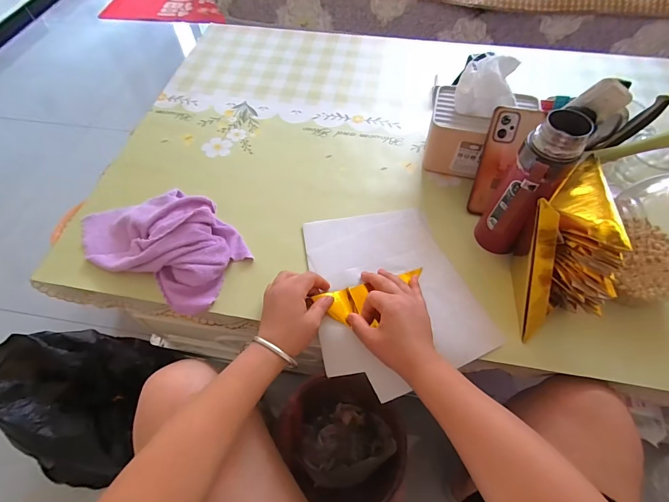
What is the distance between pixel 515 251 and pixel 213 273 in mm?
441

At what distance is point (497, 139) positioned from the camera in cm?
52.6

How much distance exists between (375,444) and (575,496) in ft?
1.602

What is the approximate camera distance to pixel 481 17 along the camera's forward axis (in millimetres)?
1171

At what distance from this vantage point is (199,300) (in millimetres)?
500

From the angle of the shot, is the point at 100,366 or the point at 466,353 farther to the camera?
the point at 100,366

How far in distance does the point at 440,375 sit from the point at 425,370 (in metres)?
0.017

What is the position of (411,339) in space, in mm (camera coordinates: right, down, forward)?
(90, 105, 413)

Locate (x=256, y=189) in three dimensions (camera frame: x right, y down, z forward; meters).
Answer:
(-0.141, -0.111, 0.629)

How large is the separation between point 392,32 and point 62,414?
4.667 ft

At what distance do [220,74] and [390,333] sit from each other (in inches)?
28.11

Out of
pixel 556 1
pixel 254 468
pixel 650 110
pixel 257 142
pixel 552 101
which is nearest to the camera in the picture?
pixel 254 468

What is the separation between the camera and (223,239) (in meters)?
0.537

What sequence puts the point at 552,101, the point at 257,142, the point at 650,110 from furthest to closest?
the point at 257,142 > the point at 552,101 > the point at 650,110

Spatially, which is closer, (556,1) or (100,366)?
(100,366)

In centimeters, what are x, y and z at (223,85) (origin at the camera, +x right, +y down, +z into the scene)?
(-24.8, -37.0, 78.7)

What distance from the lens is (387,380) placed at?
18.11 inches

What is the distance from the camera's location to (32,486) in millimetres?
1120

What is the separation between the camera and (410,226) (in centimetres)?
56.9

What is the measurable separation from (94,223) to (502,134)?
67.4 cm

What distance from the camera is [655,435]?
2.255 ft

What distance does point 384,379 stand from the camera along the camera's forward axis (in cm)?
46.1

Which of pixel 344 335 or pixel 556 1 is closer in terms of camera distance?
pixel 344 335
